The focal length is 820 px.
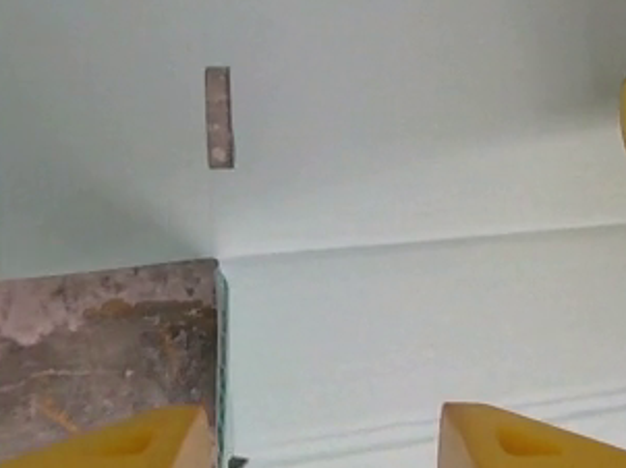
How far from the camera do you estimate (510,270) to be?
184mm

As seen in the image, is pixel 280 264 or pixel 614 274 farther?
pixel 614 274

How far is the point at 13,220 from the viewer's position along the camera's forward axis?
15.1 centimetres

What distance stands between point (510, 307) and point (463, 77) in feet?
0.172

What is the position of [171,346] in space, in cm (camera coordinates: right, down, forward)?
(-2.8, 2.2, 16.2)

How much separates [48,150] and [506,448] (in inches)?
4.12

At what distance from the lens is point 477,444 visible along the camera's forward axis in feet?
0.263

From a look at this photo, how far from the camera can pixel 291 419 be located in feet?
0.561

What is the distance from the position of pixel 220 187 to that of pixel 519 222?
6.8 centimetres

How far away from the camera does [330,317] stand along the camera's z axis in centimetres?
17.2

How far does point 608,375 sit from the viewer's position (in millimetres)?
194

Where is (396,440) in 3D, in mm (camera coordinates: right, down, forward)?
(18, 43, 179)

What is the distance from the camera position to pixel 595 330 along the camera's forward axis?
0.192 metres

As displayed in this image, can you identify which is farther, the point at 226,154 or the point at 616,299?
the point at 616,299

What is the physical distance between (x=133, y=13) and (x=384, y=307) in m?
0.079

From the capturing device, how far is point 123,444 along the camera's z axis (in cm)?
8.3

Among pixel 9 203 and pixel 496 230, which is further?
pixel 496 230
